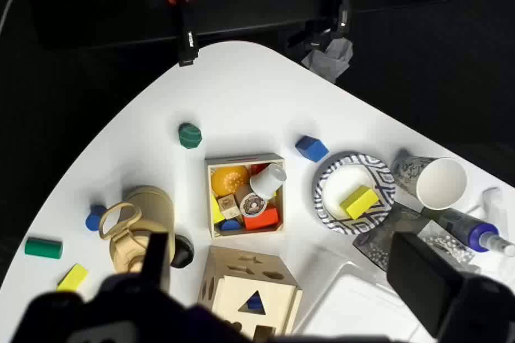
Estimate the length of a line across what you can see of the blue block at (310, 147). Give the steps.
True span ≈ 5.1 cm
Endpoints: (301, 138), (321, 158)
Span in pixels = √((321 - 301)² + (158 - 138)²) = 28 px
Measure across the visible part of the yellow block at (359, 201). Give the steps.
True span ≈ 6.4 cm
Endpoints: (346, 212), (373, 190)
Span in pixels = √((373 - 346)² + (212 - 190)²) = 35 px
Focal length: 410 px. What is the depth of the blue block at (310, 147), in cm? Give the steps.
Distance from the camera = focal length · true span / span in pixels = 410 · 5.1 / 28 = 74.7 cm
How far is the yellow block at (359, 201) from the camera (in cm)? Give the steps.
Distance from the camera = focal length · true span / span in pixels = 410 · 6.4 / 35 = 75.0 cm
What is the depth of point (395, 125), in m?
0.755
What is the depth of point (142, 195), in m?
0.680
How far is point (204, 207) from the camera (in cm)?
75.5
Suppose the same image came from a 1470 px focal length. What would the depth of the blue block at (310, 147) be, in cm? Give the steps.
Distance from the camera = focal length · true span / span in pixels = 1470 · 5.1 / 28 = 267.7 cm
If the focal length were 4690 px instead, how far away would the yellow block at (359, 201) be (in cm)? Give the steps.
Distance from the camera = focal length · true span / span in pixels = 4690 · 6.4 / 35 = 857.6 cm
